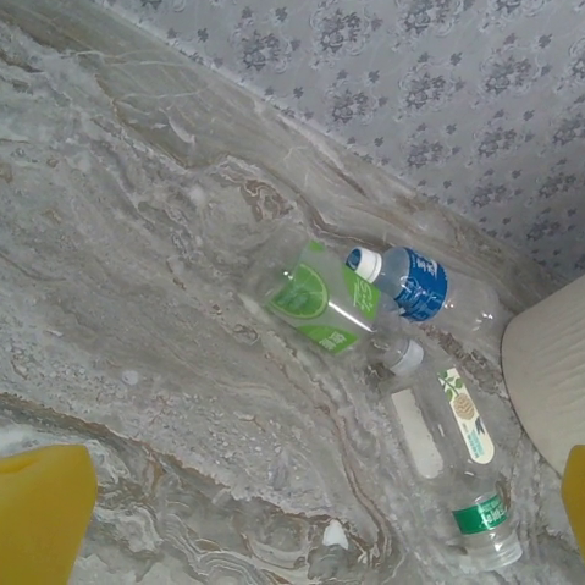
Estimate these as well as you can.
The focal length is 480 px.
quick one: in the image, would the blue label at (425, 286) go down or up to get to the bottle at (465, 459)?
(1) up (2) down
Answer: (2)
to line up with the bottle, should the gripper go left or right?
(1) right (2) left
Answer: (1)
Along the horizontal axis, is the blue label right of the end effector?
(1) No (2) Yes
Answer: (2)
